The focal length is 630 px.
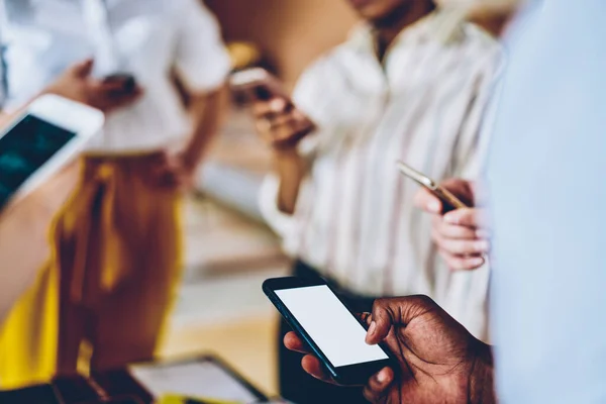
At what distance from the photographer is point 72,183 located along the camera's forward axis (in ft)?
2.83

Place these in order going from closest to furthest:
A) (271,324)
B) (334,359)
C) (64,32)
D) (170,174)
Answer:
(334,359) < (64,32) < (170,174) < (271,324)

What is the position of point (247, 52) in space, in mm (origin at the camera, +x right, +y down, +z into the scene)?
(-133, -361, 1523)

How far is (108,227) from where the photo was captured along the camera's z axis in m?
1.12

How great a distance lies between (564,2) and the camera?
0.99 ft

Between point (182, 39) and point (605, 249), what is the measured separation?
103 centimetres

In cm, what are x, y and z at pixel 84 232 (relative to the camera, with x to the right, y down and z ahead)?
(-38, 5, 110)

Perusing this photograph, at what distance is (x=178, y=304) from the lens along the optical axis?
2322 mm

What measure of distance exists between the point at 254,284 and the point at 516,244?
225cm

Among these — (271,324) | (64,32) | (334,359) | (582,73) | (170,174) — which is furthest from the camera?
(271,324)

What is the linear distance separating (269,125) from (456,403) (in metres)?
0.65

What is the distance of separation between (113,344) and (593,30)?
1071mm

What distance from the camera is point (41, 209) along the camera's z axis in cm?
69

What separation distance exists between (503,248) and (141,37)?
34.7 inches

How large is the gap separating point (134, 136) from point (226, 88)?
322 mm

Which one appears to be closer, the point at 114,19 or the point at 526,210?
the point at 526,210

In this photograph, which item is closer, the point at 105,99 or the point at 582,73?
the point at 582,73

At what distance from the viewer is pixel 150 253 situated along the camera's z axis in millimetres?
1213

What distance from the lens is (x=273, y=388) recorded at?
5.71 ft

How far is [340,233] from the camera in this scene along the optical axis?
97 centimetres

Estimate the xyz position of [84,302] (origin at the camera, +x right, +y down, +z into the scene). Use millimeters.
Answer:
(-390, 179, 1127)

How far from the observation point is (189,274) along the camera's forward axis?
2604 mm

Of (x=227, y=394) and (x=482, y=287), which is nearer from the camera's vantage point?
(x=482, y=287)
